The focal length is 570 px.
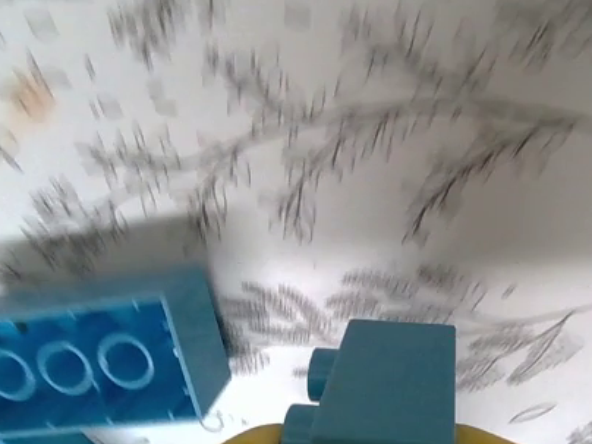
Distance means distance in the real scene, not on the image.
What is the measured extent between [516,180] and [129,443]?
5.08 inches

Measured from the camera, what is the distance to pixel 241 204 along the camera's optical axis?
140 millimetres

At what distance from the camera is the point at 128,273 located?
153mm

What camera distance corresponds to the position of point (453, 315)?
133 mm

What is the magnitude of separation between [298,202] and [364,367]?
5.9 centimetres

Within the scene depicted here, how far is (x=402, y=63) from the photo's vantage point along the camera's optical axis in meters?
0.122

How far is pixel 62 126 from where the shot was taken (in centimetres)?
14.7

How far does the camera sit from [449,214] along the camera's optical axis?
0.419 feet

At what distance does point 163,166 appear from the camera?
0.467 feet

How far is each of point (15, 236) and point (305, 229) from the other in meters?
0.079

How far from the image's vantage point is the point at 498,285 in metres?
0.129

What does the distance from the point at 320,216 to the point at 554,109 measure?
0.057m

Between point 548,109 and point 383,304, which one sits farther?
point 383,304

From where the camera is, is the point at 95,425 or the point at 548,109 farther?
the point at 95,425

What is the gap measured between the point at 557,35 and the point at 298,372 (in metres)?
0.100

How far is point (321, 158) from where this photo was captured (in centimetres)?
13.2

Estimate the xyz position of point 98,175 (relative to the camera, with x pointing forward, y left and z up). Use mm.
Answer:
(147, 48, 11)

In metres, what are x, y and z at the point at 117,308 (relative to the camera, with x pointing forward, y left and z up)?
(0.135, 0.040, -0.020)

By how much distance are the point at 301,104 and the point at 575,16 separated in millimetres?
60

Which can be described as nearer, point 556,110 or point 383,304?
point 556,110

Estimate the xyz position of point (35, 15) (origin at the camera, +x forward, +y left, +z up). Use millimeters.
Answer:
(141, 60, 48)
